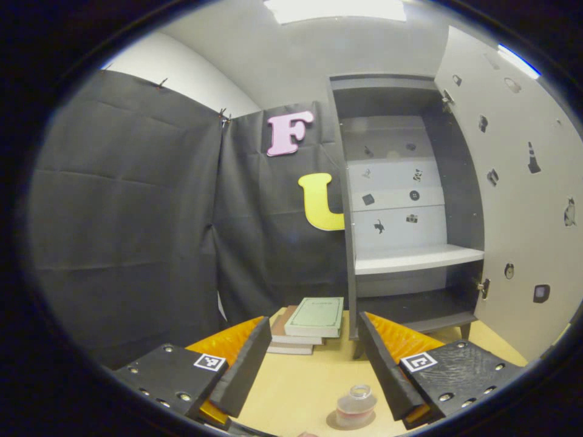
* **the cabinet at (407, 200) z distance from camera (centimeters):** 63
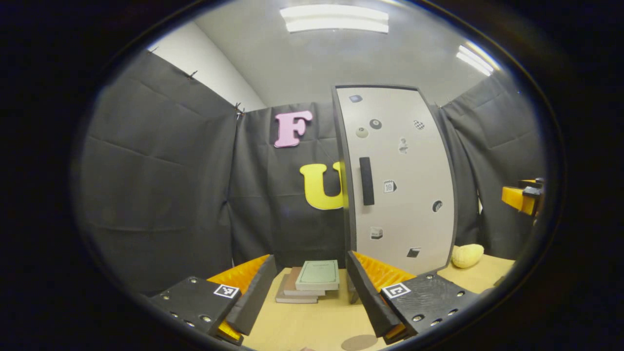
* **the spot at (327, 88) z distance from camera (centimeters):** 217
